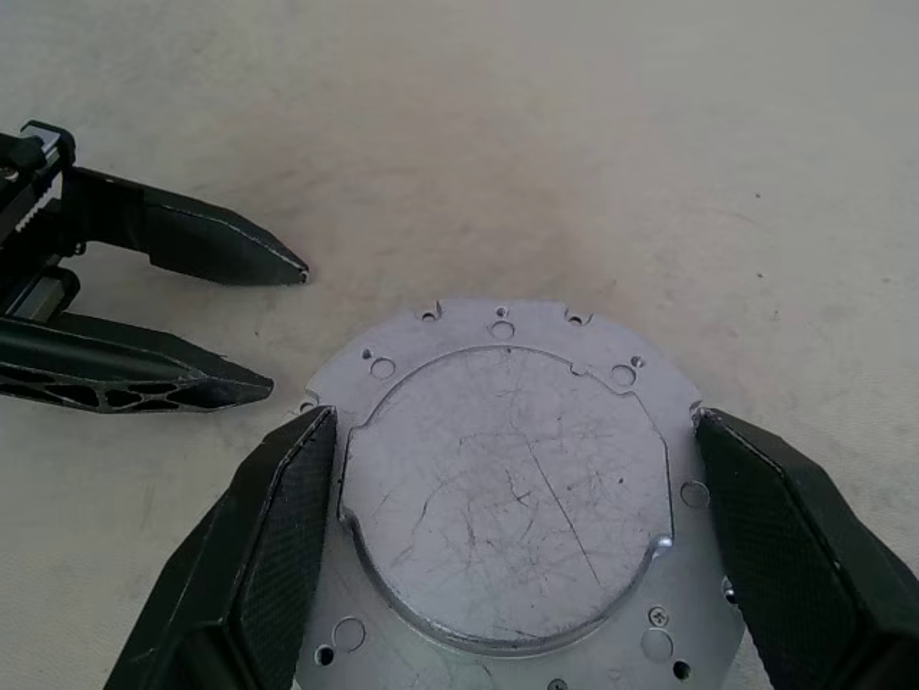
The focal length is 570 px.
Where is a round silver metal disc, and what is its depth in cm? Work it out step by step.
Location: (519, 542)
Edge pixels: (338, 494), (705, 494)
Size in the image = 705 - 338 = 367 px
Actual size ≈ 6.2 cm
Depth = focal length × actual size / size in the image = 570 × 6.2 / 367 = 9.6 cm
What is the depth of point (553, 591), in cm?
8.5
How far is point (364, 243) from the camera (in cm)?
20.2
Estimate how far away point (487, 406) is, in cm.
10.4
